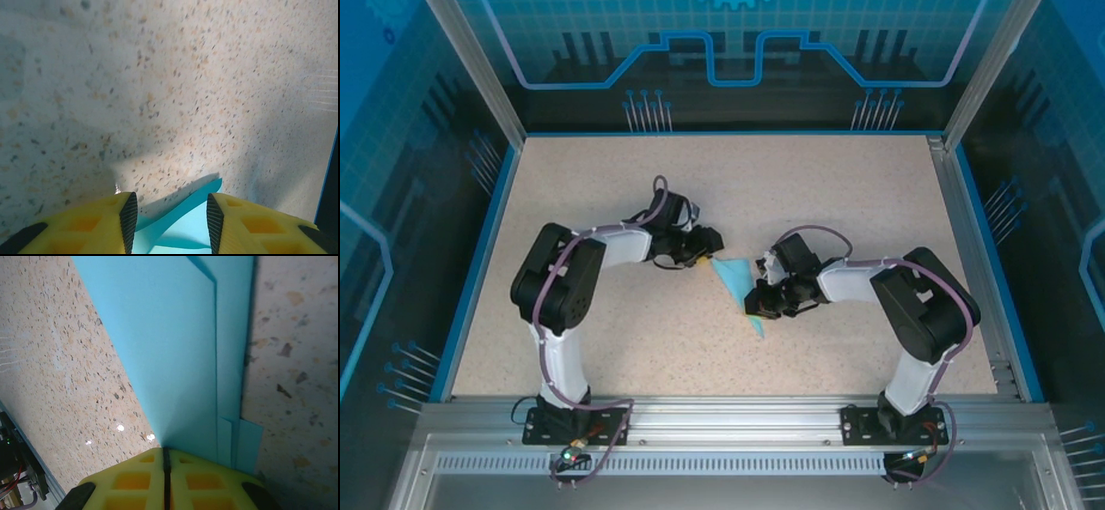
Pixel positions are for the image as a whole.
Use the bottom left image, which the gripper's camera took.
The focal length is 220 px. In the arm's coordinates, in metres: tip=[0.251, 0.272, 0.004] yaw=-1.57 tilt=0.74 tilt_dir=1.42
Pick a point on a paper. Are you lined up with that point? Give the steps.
Paper: pixel (175, 343)
Going straight down, the gripper lands at: (170, 458)
Error right in the picture ≈ 0.005 m
Error up in the picture ≈ 0.051 m
Picture right, in the arm's axes = (cos(yaw), sin(yaw)) = (cos(-1.57), sin(-1.57)) = (0.001, -1.000)
Picture up, in the arm's axes = (-sin(yaw), cos(yaw)) = (1.000, 0.001)
Move = error right · picture right + error up · picture up = 0.005 · (0.001, -1.000) + 0.051 · (1.000, 0.001) = (0.051, -0.005) m
Goal = tip + move = (0.251, 0.272) + (0.051, -0.005) = (0.302, 0.267) m
Distance to move = √(0.051² + (-0.005)²) = 0.051 m
Lined up (within 0.02 m)? 0.051 ≥ 0.02, so no
